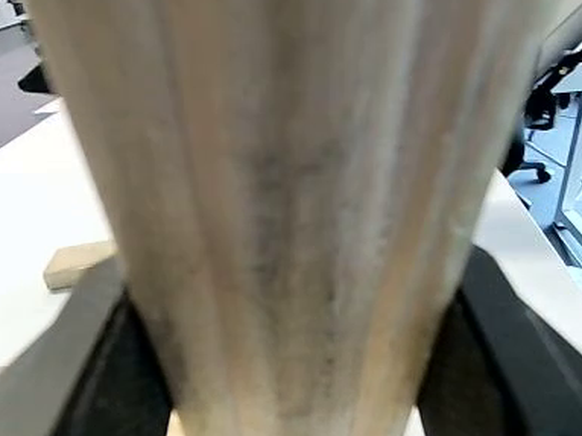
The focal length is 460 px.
(1) depth from camera for the spot at pixel x=470, y=303
Answer in a sentence.
Solution: The distance from the camera to the spot at pixel x=470, y=303 is 2.5 inches.
(2) What is the distance between the camera and the spot at pixel x=383, y=426? Answer in a sentence.
Solution: The spot at pixel x=383, y=426 lies at roughly 3.0 inches from the camera.
(3) Work out how far the spot at pixel x=295, y=289 is from the camera's viewpoint. Answer in a sentence.
Solution: From the lens, the spot at pixel x=295, y=289 is about 2.3 inches away.
(4) Along the viewing direction, how far away is the spot at pixel x=230, y=357? Answer in a sentence.
Solution: In camera coordinates, the spot at pixel x=230, y=357 has a depth of 2.5 inches.
(5) Estimate the true distance between the spot at pixel x=295, y=289 and the spot at pixel x=383, y=426. Answer in a sentence.
Solution: The segment joining the spot at pixel x=295, y=289 and the spot at pixel x=383, y=426 has a length of 1.3 inches.
(6) Tell me the distance between the camera and the spot at pixel x=178, y=394. Answer in a sentence.
Solution: The distance from the camera to the spot at pixel x=178, y=394 is 2.9 inches.
(7) Depth reading at the spot at pixel x=190, y=301? Answer in a sentence.
Solution: From where the picture was taken, the spot at pixel x=190, y=301 is about 2.4 inches away.
(8) How far does the camera sit from the spot at pixel x=256, y=344? Answer in a sentence.
Solution: Along the camera's viewing axis, the spot at pixel x=256, y=344 is 2.5 inches out.
